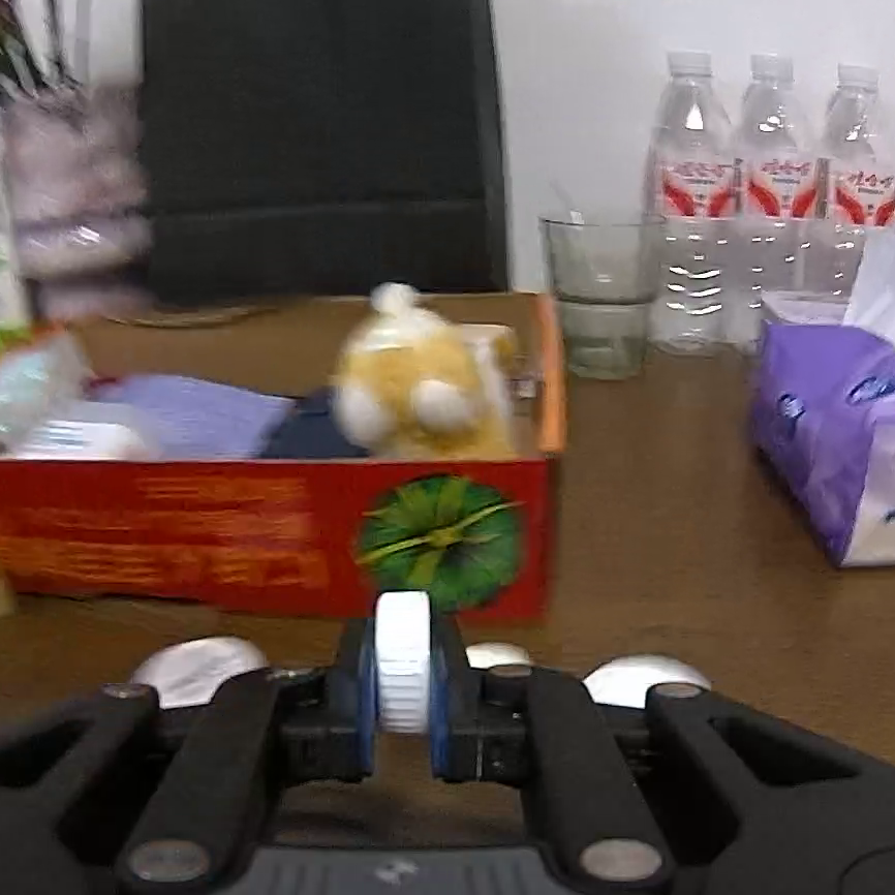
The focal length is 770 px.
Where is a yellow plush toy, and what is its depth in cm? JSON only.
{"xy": [423, 386], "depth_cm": 27.2}
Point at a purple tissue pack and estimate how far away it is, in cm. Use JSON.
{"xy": [893, 474], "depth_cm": 26.1}
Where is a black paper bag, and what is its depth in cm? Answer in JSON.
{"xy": [319, 148], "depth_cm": 47.2}
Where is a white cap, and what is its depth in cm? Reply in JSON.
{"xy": [399, 614], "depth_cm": 13.2}
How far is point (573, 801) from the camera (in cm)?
6.6
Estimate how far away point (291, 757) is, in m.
0.09
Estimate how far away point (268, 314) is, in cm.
46.7
